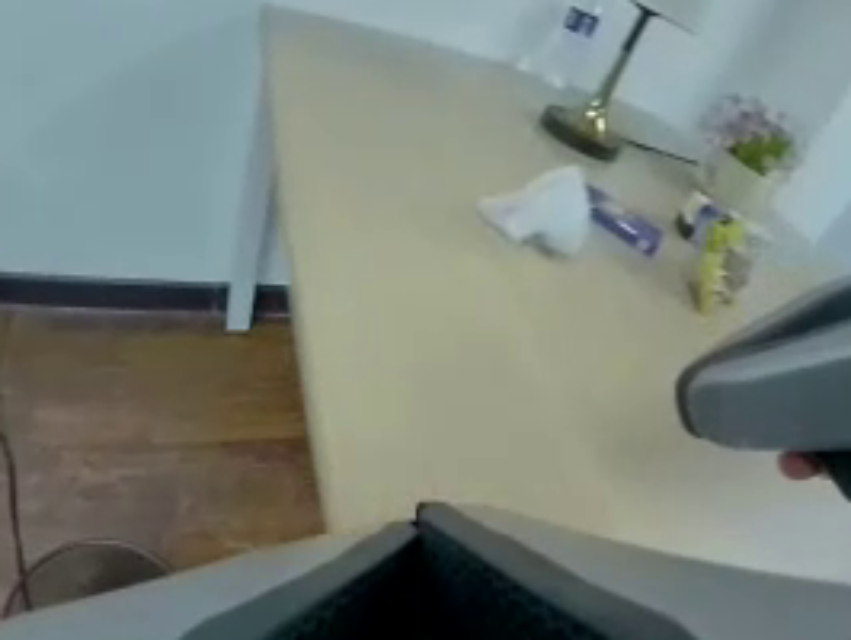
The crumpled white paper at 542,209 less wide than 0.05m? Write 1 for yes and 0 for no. 0
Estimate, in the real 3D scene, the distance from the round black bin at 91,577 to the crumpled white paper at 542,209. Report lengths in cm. 89.2cm
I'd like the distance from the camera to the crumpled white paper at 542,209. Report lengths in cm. 34.4cm
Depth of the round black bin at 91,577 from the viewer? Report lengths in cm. 63.7cm
